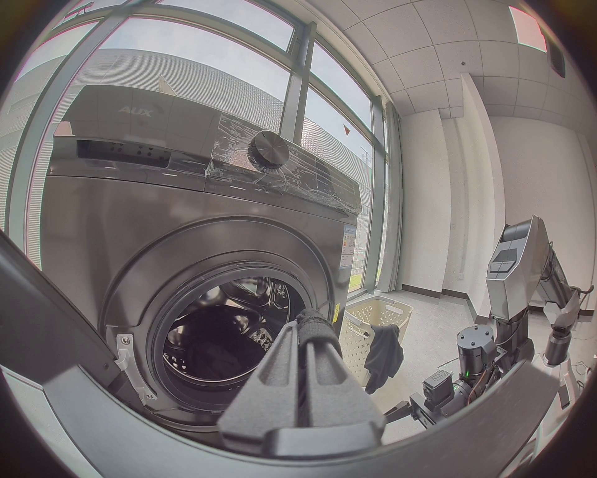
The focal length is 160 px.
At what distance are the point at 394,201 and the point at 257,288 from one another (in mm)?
2075

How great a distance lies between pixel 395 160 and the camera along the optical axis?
75.42 inches

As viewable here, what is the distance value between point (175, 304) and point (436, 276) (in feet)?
8.604

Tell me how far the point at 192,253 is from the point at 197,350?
0.410 m

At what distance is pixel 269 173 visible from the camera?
0.221 m

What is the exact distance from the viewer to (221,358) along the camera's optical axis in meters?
0.375

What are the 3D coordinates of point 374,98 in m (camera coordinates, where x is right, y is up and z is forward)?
(1.190, 2.170, 1.844)

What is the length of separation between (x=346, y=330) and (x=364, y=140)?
6.829 feet

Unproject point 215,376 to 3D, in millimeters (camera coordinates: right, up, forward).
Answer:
(-215, -360, 312)

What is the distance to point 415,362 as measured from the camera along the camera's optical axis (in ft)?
2.185

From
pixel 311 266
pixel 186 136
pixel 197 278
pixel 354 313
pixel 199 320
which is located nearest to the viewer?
pixel 186 136

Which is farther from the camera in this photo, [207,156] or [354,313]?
[354,313]

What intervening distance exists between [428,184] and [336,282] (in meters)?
2.424

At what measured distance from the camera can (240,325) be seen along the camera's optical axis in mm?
532

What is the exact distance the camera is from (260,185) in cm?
21.8

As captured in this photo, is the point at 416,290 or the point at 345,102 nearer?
the point at 345,102

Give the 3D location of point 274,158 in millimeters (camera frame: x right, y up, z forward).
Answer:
(-33, 113, 213)

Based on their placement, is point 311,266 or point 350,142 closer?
point 311,266

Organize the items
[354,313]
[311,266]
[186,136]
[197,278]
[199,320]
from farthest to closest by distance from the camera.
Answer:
1. [354,313]
2. [199,320]
3. [311,266]
4. [197,278]
5. [186,136]

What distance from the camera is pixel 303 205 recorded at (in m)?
0.278

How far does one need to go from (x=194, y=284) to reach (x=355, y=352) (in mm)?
720

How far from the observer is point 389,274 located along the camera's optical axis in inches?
75.42

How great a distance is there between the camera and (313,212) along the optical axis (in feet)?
0.975
